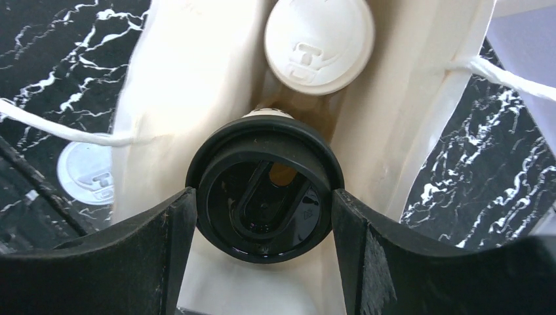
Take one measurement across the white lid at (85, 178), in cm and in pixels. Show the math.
Real span ≈ 7.3 cm
Edge pixels: (85, 143), (85, 203)
Apparent span = 203 - 143 = 60 px
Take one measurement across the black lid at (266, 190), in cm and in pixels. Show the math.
Real span ≈ 7.9 cm
Edge pixels: (247, 117), (286, 260)
Apparent span = sqrt((286 - 247)^2 + (260 - 117)^2) = 148 px
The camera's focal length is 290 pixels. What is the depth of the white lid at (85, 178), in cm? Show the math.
Distance = focal length * real span / apparent span = 290 * 7.3 / 60 = 35.3 cm
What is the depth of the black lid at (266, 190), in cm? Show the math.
Distance = focal length * real span / apparent span = 290 * 7.9 / 148 = 15.5 cm
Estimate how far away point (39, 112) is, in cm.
33.7
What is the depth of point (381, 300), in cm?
8.0
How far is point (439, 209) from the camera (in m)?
0.51
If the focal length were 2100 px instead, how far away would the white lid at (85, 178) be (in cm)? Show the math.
Distance = focal length * real span / apparent span = 2100 * 7.3 / 60 = 255.5 cm
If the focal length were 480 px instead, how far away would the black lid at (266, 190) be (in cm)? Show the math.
Distance = focal length * real span / apparent span = 480 * 7.9 / 148 = 25.6 cm
